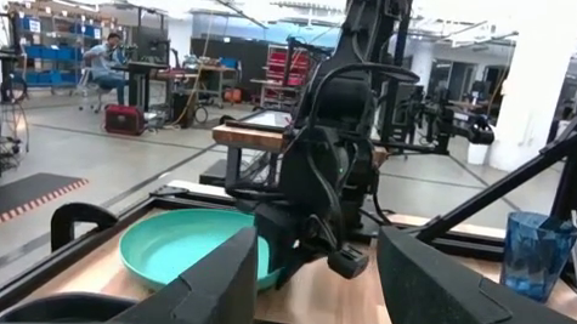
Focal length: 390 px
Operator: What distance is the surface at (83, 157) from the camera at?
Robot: about 407.2 centimetres
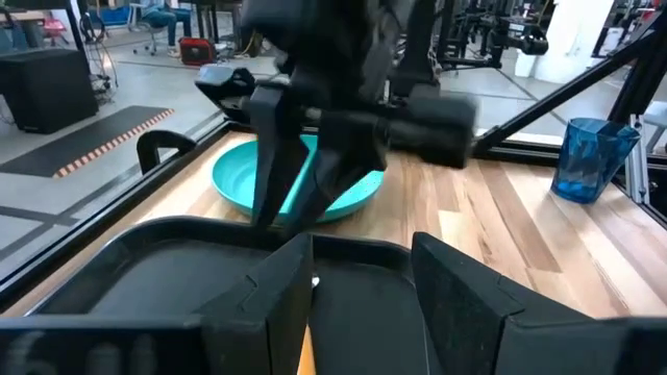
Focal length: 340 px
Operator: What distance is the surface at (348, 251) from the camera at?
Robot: about 38.1 centimetres
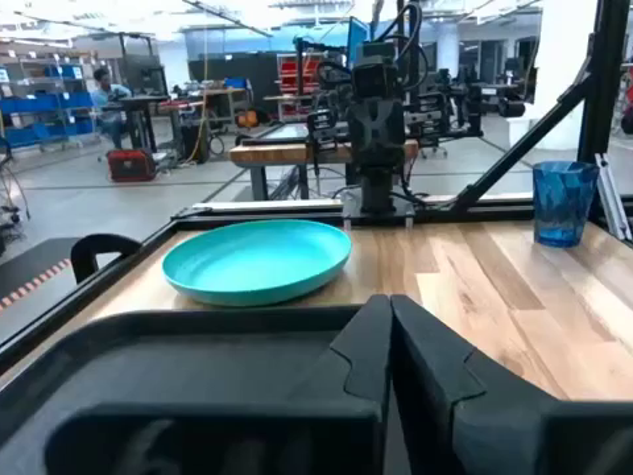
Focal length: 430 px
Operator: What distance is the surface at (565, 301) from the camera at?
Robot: about 45.9 centimetres
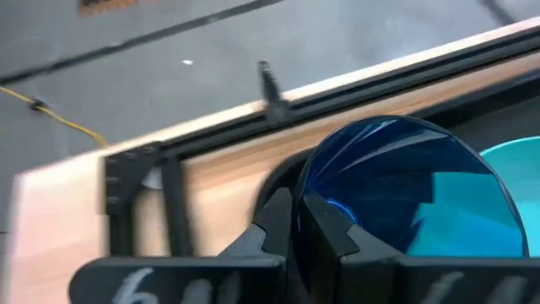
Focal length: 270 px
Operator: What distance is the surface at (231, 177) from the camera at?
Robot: about 27.1 centimetres
